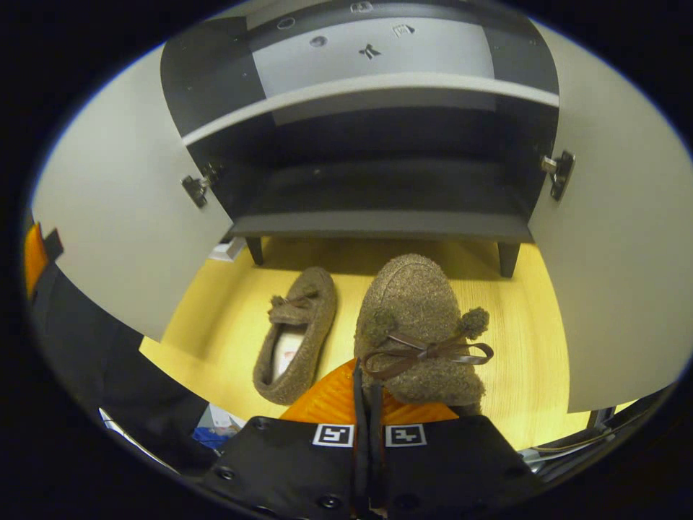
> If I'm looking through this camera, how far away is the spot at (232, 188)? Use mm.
Approximately 358 mm.
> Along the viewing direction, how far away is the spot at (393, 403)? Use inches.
About 3.4 in from the camera.
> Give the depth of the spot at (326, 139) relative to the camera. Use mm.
Approximately 462 mm.
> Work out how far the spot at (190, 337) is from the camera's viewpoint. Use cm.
Roughly 37.1 cm.
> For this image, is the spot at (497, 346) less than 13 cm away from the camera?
No.
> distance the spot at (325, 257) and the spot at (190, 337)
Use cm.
Looks like 35.3 cm.
